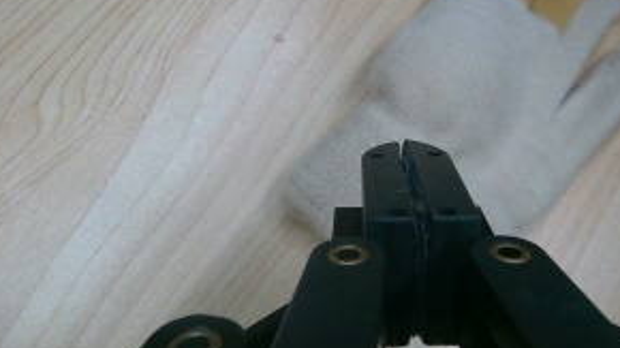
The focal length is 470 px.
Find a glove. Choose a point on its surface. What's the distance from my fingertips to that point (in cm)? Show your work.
Where the fingertips would meet: at (411, 198), depth ≈ 11.2 cm
Glove: at (477, 90), depth ≈ 17.4 cm
Forward = object depth - fingertip depth = 17.4 - 11.2 = 6.2 cm
Right of the fingertips ≈ 3.0 cm
Down from the fingertips ≈ -3.9 cm
Distance = √(forward² + right² + down²) = √(6.2² + 3.0² + (-3.9)²) = 7.9 cm
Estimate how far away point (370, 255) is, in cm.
7.7
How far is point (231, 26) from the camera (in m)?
0.192
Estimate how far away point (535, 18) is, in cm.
20.3
